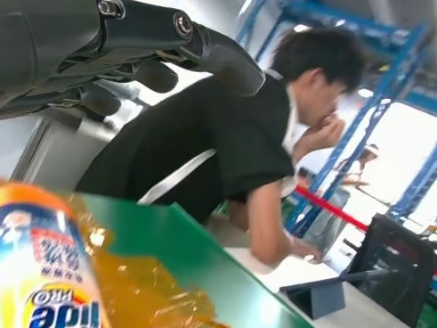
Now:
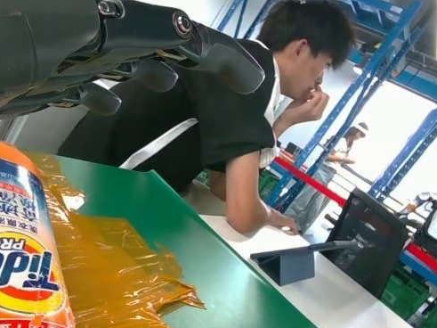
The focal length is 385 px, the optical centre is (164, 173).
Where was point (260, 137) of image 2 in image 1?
[280, 166]
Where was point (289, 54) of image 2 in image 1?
[304, 84]
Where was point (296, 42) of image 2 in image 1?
[310, 71]
